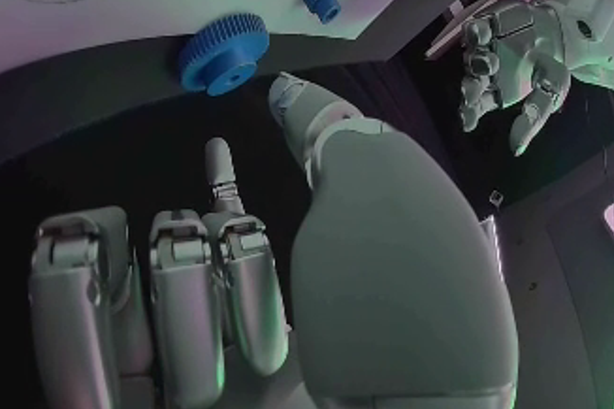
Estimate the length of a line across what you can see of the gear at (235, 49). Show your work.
True size ~ 5.8 cm
Edge pixels: (179, 78), (268, 33)
Size in the image = sqrt((268 - 179)**2 + (78 - 33)**2) = 100 px
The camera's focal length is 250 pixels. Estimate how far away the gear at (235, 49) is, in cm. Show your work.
Distance from the camera = focal length * true size / size in the image = 250 * 5.8 / 100 = 14.5 cm
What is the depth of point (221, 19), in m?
0.128
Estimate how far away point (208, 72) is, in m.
0.143
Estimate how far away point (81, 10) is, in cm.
6.6
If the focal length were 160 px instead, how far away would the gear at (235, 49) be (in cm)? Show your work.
Distance from the camera = focal length * true size / size in the image = 160 * 5.8 / 100 = 9.3 cm
